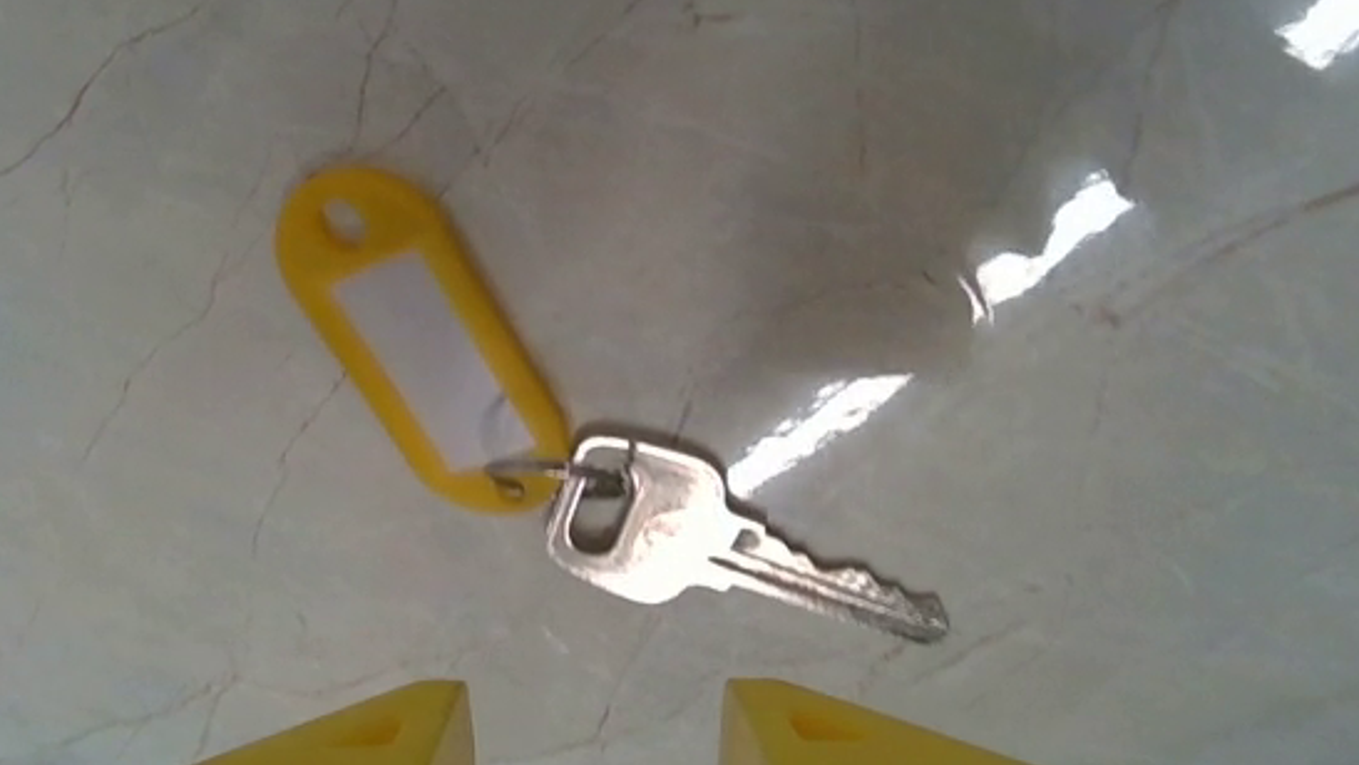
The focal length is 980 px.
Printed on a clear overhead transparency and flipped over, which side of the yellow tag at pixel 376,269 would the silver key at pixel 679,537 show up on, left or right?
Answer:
left
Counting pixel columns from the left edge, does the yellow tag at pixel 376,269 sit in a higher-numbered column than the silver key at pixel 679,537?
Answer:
no
